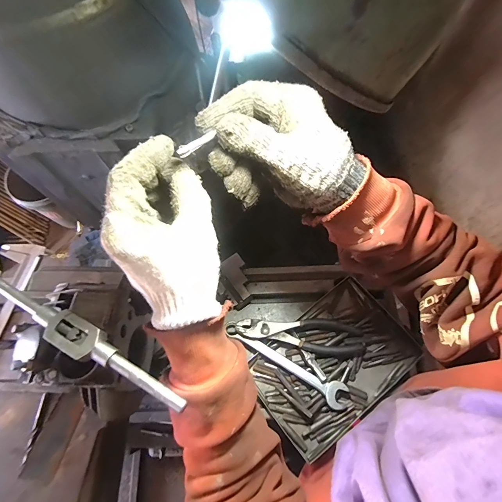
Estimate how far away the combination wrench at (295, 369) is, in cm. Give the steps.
Edges: (229, 322), (346, 406)
True size across the line of sight ≈ 22.1 cm
Apparent size = √((346 − 229)² + (406 − 322)²) = 144 px
Focal length ≈ 300 px
Distance = focal length × true size ÷ apparent size = 300 × 22.1 ÷ 144 = 46.0 cm
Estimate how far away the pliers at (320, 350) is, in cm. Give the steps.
Edges: (228, 332), (364, 345)
True size across the line of sight ≈ 21.6 cm
Apparent size = √((364 − 228)² + (345 − 332)²) = 137 px
Distance = focal length × true size ÷ apparent size = 300 × 21.6 ÷ 137 = 47.3 cm
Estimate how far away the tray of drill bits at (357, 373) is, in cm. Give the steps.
Edges: (271, 417), (387, 310)
True size across the line of sight ≈ 24.9 cm
Apparent size = √((387 − 271)² + (417 − 310)²) = 158 px
Distance = focal length × true size ÷ apparent size = 300 × 24.9 ÷ 158 = 47.3 cm
